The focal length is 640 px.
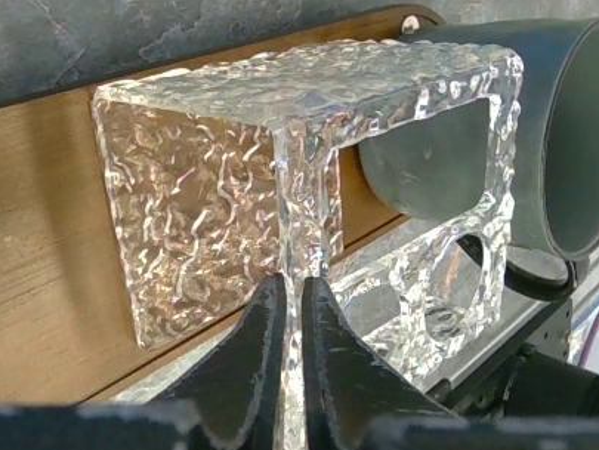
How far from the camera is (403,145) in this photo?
0.242m

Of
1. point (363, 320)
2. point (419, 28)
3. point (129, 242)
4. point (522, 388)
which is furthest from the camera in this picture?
point (522, 388)

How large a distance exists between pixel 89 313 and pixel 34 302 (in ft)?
0.062

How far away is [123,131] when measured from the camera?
0.180m

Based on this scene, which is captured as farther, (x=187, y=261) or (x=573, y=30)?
(x=573, y=30)

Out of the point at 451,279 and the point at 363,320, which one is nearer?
the point at 363,320

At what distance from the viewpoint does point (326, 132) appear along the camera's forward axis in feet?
0.466

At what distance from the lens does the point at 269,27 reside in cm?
26.2

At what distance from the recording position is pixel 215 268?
0.574 ft

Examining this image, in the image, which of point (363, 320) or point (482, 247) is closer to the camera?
point (363, 320)

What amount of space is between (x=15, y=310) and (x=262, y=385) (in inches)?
4.96

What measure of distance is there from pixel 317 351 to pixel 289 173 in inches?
2.00

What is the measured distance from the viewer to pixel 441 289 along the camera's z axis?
20.0cm

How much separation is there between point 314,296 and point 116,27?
13.7 centimetres

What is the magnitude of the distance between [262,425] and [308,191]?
7.8cm

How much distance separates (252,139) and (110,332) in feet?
0.328

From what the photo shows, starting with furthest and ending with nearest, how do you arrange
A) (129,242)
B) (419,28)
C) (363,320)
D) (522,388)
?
1. (522,388)
2. (419,28)
3. (129,242)
4. (363,320)

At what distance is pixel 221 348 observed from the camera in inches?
3.95

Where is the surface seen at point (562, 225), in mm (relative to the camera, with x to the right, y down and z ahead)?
(107, 0, 260)

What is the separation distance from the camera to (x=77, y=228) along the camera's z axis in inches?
7.61

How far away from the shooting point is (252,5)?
253 millimetres

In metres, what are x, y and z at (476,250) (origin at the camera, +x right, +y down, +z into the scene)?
(0.059, 0.009, 0.214)

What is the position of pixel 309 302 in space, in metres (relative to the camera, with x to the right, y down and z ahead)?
(0.002, 0.015, 0.124)
